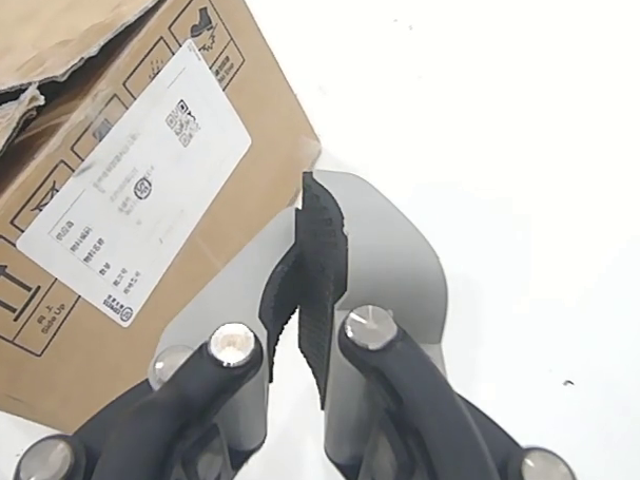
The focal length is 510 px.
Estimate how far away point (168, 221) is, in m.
0.259
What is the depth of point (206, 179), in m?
0.276
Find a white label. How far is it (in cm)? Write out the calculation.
Position in the image: (113, 229)
Opposite edges: (70, 287), (220, 87)
Size in pixels = sqrt((220 - 70)^2 + (287 - 87)^2) = 250 px
Actual size: about 12.4 cm
Distance = focal length * actual size / size in pixels = 510 * 12.4 / 250 = 25.3 cm
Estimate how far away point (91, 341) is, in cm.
23.4
